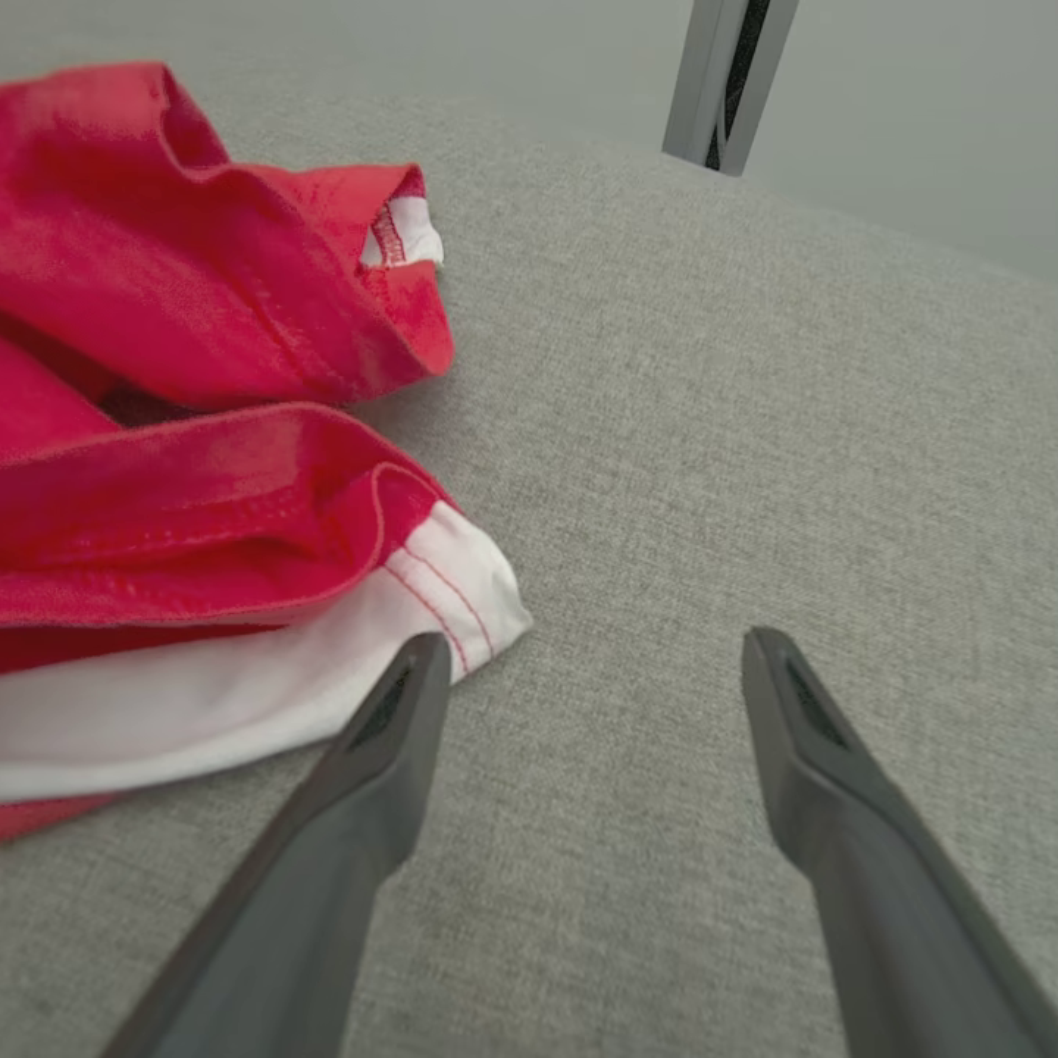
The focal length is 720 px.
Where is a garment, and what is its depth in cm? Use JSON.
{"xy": [13, 607], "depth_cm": 8.5}
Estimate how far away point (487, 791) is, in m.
0.121
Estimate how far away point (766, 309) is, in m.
0.223
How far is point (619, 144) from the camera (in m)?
0.284
